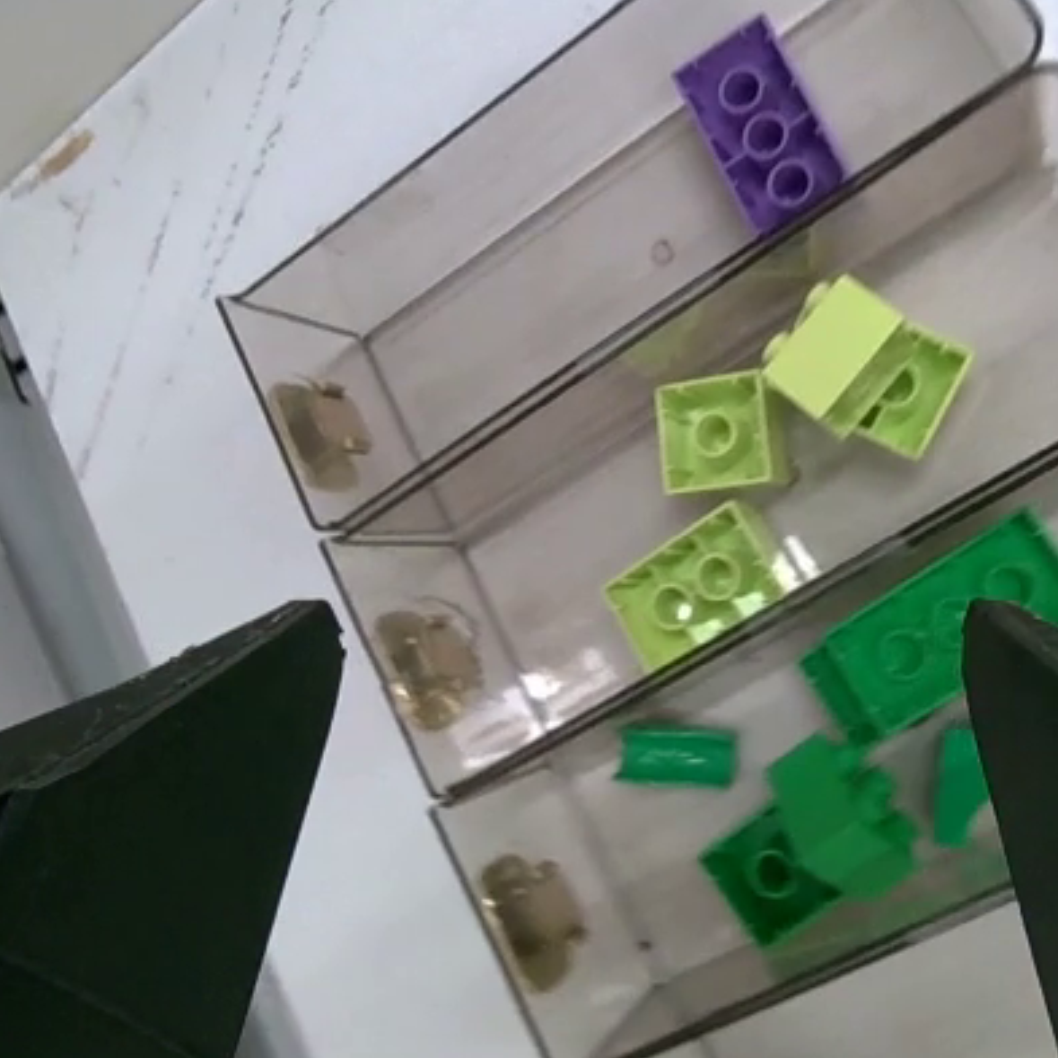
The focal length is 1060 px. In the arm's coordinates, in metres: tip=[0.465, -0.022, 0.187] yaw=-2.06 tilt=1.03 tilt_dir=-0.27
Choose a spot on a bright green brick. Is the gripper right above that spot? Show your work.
Bright green brick: at (714, 574)
Going straight down, the gripper lands at: (844, 619)
Error right in the image ≈ -0.039 m
Error up in the image ≈ 0.013 m
Image right, in the arm's axes = (cos(yaw), sin(yaw)) = (cos(-2.06), sin(-2.06)) = (-0.470, -0.883)
Image up, in the arm's axes = (-sin(yaw), cos(yaw)) = (0.883, -0.470)
Move = error right × image right + error up × image up = -0.039 × (-0.470, -0.883) + 0.013 × (0.883, -0.470) = (0.030, 0.028) m
Goal = tip + move = (0.465, -0.022) + (0.030, 0.028) = (0.495, 0.006) m
Distance to move = √(0.030² + 0.028²) = 0.041 m
Lined up (within 0.02 m)? 0.041 ≥ 0.02, so no
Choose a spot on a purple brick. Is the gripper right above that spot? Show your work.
Purple brick: at (757, 117)
Going straight down, the gripper lands at: (844, 619)
Error right in the image ≈ -0.021 m
Error up in the image ≈ 0.139 m
Image right, in the arm's axes = (cos(yaw), sin(yaw)) = (cos(-2.06), sin(-2.06)) = (-0.470, -0.883)
Image up, in the arm's axes = (-sin(yaw), cos(yaw)) = (0.883, -0.470)
Move = error right × image right + error up × image up = -0.021 × (-0.470, -0.883) + 0.139 × (0.883, -0.470) = (0.133, -0.047) m
Goal = tip + move = (0.465, -0.022) + (0.133, -0.047) = (0.598, -0.069) m
Distance to move = √(0.133² + (-0.047)²) = 0.141 m
Lined up (within 0.02 m)? 0.141 ≥ 0.02, so no
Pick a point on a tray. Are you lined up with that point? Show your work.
Tray: at (572, 208)
Going straight down, the gripper lands at: (844, 619)
Error right in the image ≈ -0.091 m
Error up in the image ≈ 0.132 m
Image right, in the arm's axes = (cos(yaw), sin(yaw)) = (cos(-2.06), sin(-2.06)) = (-0.470, -0.883)
Image up, in the arm's axes = (-sin(yaw), cos(yaw)) = (0.883, -0.470)
Move = error right × image right + error up × image up = -0.091 × (-0.470, -0.883) + 0.132 × (0.883, -0.470) = (0.159, 0.018) m
Goal = tip + move = (0.465, -0.022) + (0.159, 0.018) = (0.624, -0.004) m
Distance to move = √(0.159² + 0.018²) = 0.160 m
Lined up (within 0.02 m)? 0.160 ≥ 0.02, so no
